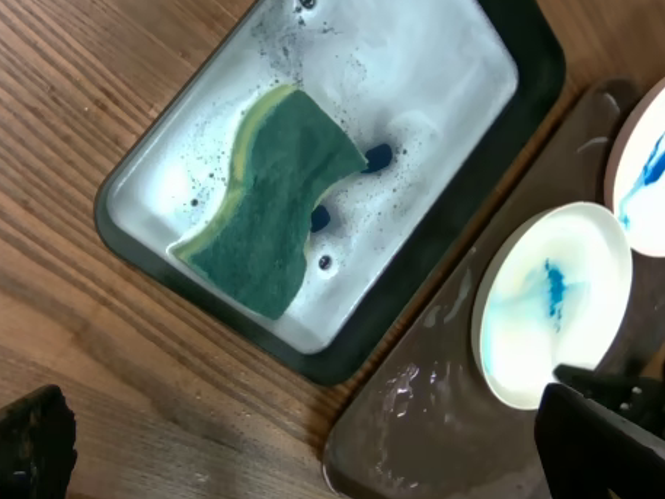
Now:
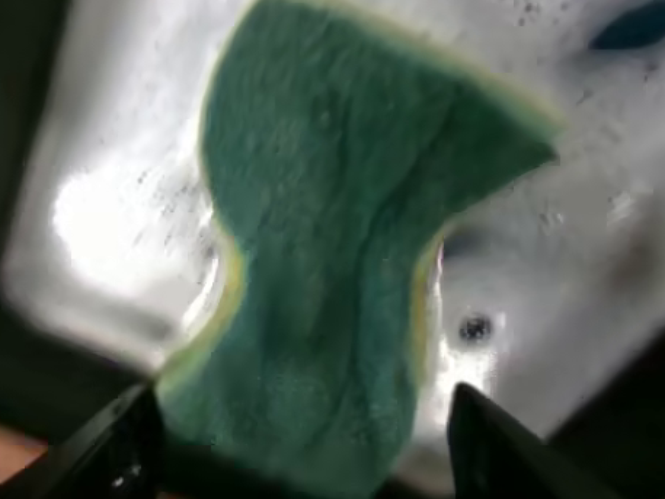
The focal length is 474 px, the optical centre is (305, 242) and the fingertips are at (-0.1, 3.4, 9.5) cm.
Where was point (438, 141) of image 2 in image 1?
[335, 152]
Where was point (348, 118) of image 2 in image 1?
[311, 136]
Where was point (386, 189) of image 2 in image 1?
[314, 166]
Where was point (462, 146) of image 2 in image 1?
[341, 156]
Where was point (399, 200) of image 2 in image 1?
[317, 172]
